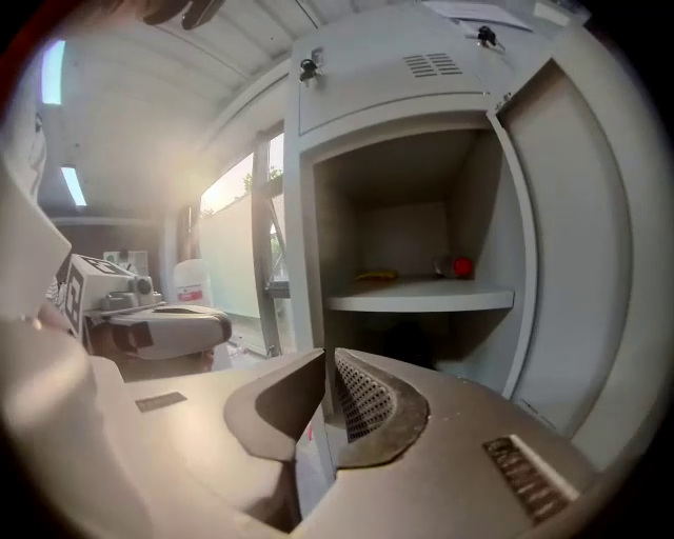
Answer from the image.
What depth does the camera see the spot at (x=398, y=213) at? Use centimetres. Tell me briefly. It's roughly 51.5 centimeters from the lens.
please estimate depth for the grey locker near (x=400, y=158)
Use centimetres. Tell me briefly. I'd say 22.5 centimeters.
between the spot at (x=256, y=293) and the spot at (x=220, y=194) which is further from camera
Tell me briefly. The more distant is the spot at (x=220, y=194).
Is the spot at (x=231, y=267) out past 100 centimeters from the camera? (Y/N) Y
